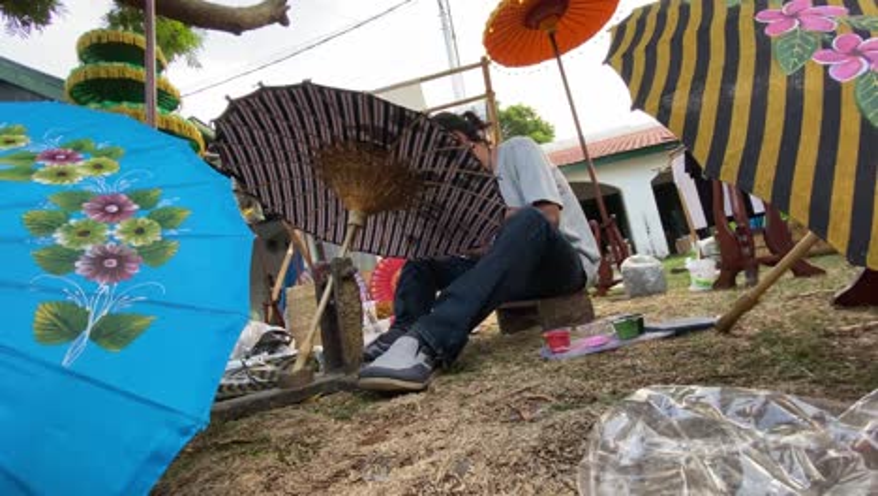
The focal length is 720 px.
**Question:** Compare the depth of the gray sneaker at 400,367 and the wooden stick at 327,294; which is closer to the camera?
**Answer:** gray sneaker

**Question:** Compare the depth of pixel 100,194 and the black patterned umbrella at 357,170; which is closer to the camera?
**Answer:** pixel 100,194

**Question:** Compare the depth of pixel 413,128 and pixel 177,348; which is closer to the camera?
**Answer:** pixel 177,348

**Question:** Compare the depth of pixel 75,410 and the dark blue jeans; which is closer to the camera?
**Answer:** pixel 75,410

**Question:** Taking depth into account, what's the distance between the gray sneaker at 400,367 and the wooden stick at 327,294? Give it in metres. Number only.
**Answer:** 0.48

